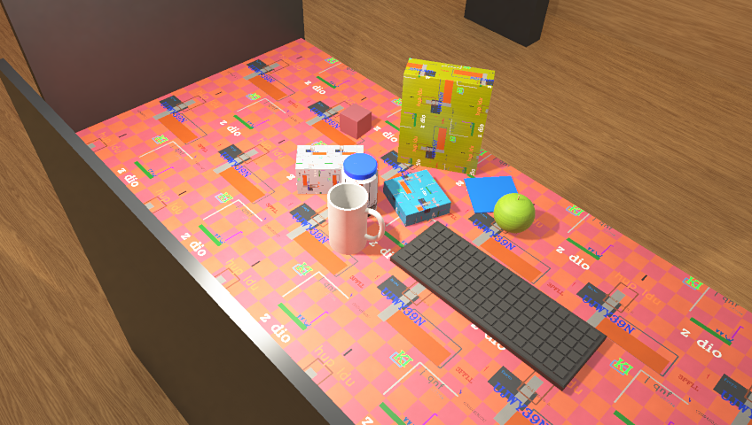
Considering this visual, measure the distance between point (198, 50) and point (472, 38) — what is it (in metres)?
2.143

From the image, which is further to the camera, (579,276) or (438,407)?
(579,276)

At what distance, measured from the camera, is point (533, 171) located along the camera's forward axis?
98.14 inches

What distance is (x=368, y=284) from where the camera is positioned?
1.036 metres

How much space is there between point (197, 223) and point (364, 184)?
325 millimetres

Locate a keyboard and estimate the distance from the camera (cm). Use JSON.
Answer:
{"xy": [500, 304], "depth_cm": 99.5}

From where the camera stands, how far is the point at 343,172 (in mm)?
1092

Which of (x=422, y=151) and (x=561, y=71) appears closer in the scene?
(x=422, y=151)

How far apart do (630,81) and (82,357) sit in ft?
8.845

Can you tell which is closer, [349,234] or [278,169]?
[349,234]

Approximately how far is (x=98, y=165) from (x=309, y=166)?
0.372m

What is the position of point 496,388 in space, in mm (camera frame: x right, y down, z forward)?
(181, 266, 905)

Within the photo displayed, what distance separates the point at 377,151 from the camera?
128.9 cm

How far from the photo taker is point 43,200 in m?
2.287

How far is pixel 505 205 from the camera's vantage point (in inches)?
43.08

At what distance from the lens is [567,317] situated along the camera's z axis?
3.227ft

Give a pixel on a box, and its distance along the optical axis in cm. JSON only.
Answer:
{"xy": [443, 115], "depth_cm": 115.8}

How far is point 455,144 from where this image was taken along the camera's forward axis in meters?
1.200

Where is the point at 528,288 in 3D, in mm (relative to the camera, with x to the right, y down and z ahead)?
(260, 129, 1020)
